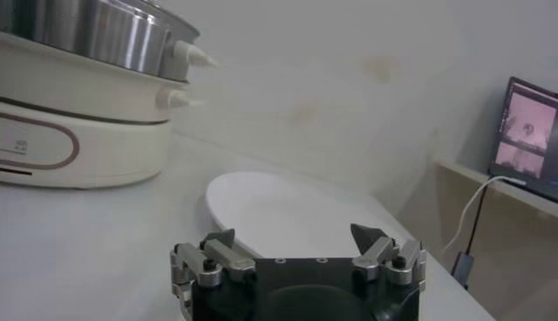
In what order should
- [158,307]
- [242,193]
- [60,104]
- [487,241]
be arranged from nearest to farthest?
[158,307]
[60,104]
[242,193]
[487,241]

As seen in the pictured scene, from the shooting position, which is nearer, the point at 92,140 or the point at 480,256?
the point at 92,140

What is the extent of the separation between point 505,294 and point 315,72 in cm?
92.0

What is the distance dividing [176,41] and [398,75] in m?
0.58

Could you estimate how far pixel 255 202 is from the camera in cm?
45.5

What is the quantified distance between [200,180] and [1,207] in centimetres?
25.6

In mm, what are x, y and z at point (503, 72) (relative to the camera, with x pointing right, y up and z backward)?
(593, 248, -757)

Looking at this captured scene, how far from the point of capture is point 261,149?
0.76m

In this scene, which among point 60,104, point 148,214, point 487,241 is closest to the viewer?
point 60,104

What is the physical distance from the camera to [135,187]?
1.273ft

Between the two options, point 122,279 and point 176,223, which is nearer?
point 122,279

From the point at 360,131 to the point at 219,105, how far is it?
1.229 feet

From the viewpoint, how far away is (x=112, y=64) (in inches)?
11.48

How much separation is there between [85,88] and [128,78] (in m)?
0.04

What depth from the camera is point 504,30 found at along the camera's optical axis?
2.392 ft

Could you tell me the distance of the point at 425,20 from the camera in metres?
0.71

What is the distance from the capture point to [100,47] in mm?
283

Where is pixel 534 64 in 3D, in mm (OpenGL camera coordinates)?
(674, 271, -758)

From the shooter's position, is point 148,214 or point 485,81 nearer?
point 148,214

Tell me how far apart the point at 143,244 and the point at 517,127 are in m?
0.88

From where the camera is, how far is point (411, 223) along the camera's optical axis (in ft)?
2.78

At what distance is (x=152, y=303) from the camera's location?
8.60 inches

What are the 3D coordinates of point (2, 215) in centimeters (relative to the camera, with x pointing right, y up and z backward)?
(-25.1, -4.5, -25.7)
